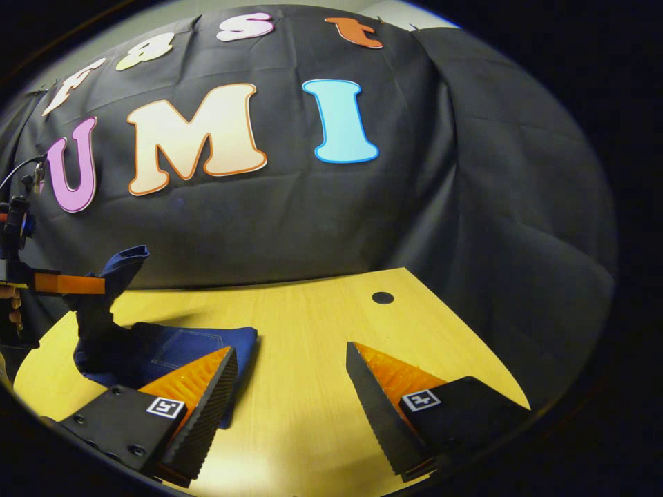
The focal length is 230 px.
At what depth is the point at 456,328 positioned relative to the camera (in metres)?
0.40

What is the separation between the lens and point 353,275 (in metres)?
0.67

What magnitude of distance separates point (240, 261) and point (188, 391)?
521 mm

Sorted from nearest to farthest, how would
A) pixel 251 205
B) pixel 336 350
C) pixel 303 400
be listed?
1. pixel 303 400
2. pixel 336 350
3. pixel 251 205

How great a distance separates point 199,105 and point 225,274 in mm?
543

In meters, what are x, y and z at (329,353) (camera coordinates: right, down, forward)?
(0.003, 0.219, 0.366)

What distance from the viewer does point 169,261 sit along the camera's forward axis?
0.50m

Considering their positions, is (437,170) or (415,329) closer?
(415,329)

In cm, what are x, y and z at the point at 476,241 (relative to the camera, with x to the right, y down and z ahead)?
(53.7, -3.3, 67.8)

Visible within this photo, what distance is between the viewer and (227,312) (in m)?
0.47

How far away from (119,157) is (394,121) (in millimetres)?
770

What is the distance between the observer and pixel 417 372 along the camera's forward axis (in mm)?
104

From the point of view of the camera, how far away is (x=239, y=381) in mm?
282

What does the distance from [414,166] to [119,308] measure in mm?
1015

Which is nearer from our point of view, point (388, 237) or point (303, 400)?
point (303, 400)

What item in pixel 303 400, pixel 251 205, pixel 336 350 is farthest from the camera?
pixel 251 205

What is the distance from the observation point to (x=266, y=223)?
21.00 inches

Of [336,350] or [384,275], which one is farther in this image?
[384,275]

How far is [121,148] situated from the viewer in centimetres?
31.9

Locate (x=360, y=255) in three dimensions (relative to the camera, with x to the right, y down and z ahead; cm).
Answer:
(8.8, 2.2, 65.1)

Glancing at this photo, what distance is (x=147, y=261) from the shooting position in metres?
0.48

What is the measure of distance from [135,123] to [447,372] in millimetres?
955

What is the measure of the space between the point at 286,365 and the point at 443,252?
2.206 ft
